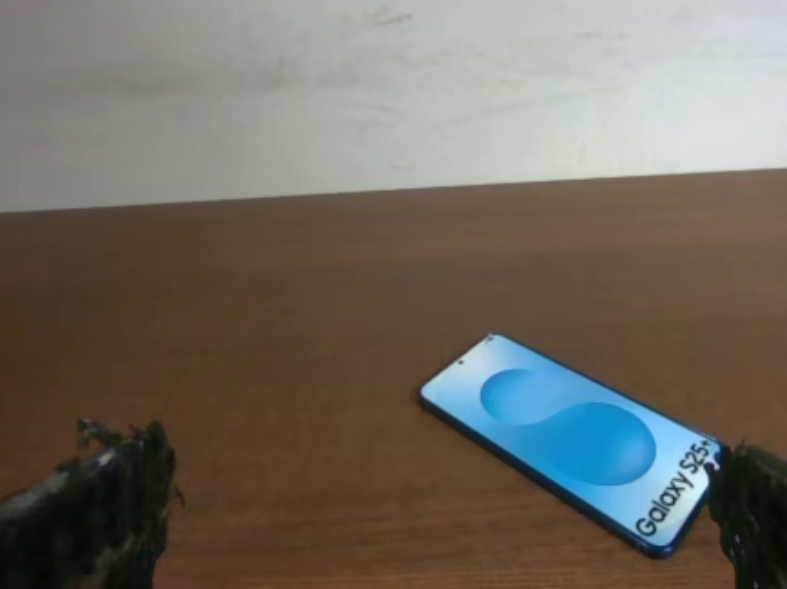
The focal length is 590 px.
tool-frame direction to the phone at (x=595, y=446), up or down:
down
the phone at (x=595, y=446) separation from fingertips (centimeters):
23.1
